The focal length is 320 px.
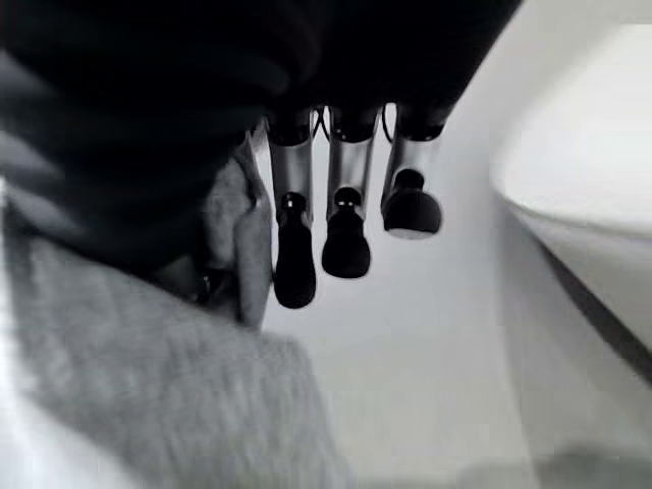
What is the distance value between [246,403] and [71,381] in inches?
1.63

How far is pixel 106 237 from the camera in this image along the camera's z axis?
7.2 centimetres

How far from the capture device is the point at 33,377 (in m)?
0.061

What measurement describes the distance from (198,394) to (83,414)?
2.4 centimetres

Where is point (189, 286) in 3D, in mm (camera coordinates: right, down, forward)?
(-37, 8, 100)

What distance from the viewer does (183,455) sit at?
0.073 metres

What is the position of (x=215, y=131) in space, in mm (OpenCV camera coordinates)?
(-18, -24, 60)

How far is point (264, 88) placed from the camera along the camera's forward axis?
64 mm

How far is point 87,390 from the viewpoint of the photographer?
0.213ft

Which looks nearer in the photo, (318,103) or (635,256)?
(318,103)

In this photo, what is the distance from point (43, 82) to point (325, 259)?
84 mm

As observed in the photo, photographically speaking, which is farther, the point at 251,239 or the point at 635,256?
the point at 635,256

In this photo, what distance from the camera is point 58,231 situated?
0.075 metres

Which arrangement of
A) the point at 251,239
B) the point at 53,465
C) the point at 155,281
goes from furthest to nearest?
the point at 251,239, the point at 155,281, the point at 53,465

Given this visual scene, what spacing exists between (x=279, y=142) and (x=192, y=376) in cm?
9.4

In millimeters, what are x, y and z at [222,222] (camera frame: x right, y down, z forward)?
(-28, -12, 103)

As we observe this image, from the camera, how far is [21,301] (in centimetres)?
6.5

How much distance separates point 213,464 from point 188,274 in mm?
50

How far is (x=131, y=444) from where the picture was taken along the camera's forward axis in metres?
0.066

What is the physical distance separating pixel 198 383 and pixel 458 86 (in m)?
0.104

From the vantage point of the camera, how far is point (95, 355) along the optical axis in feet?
0.224

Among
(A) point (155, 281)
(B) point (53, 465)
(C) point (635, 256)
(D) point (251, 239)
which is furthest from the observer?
(C) point (635, 256)

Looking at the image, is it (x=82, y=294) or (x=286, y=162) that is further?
(x=286, y=162)
